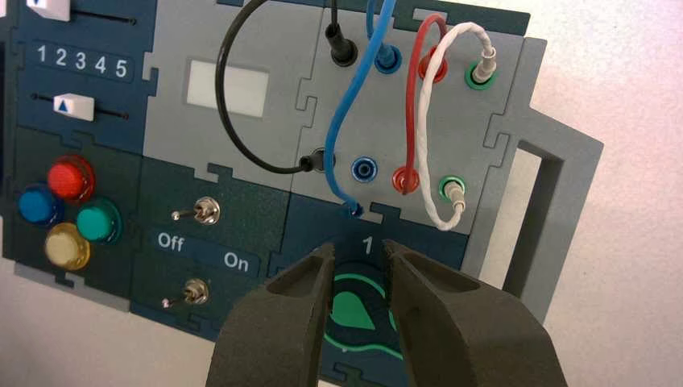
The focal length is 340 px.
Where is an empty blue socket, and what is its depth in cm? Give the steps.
Position in the image: (364, 168)
Edges: (351, 169), (377, 169)
Apparent span = 377 − 351 = 26 px
Physical span ≈ 1.4 cm
Depth = focal length × physical span ÷ apparent span = 340 × 1.4 ÷ 26 = 18.3 cm
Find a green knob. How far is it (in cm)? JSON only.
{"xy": [350, 310], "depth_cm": 17.4}
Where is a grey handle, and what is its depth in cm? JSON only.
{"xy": [555, 201], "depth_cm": 16.6}
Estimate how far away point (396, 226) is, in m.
0.184
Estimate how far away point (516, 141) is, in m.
0.166
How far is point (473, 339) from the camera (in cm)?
7.0
